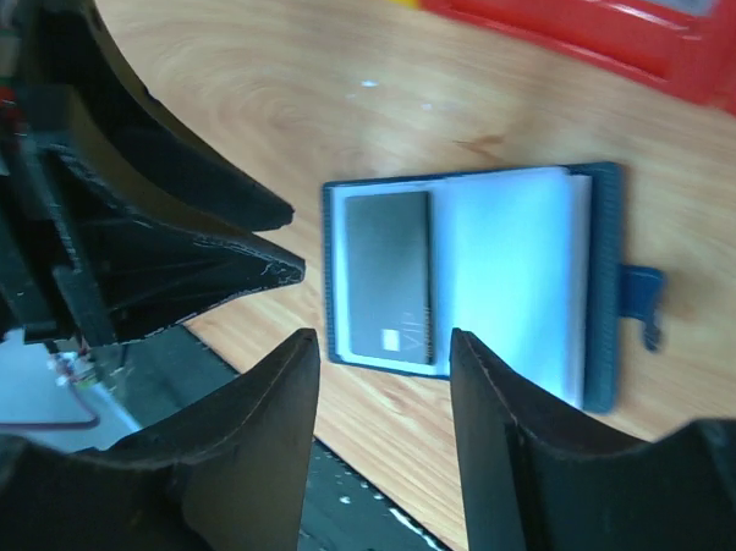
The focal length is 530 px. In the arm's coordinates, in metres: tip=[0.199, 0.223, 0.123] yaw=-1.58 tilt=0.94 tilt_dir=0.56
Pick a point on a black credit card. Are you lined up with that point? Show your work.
Black credit card: pixel (386, 218)
Where the gripper would land if it went straight down: (501, 295)
Error right in the image ≈ -0.065 m
Error up in the image ≈ 0.032 m
Image right, in the arm's axes = (cos(yaw), sin(yaw)) = (cos(-1.58), sin(-1.58)) = (-0.009, -1.000)
Image up, in the arm's axes = (-sin(yaw), cos(yaw)) = (1.000, -0.009)
Move = error right × image right + error up × image up = -0.065 × (-0.009, -1.000) + 0.032 × (1.000, -0.009) = (0.033, 0.065) m
New position = tip + move = (0.199, 0.223) + (0.033, 0.065) = (0.232, 0.288) m
Distance to move = √(0.033² + 0.065²) = 0.073 m
Lined up (within 0.02 m)? 0.073 ≥ 0.02, so no
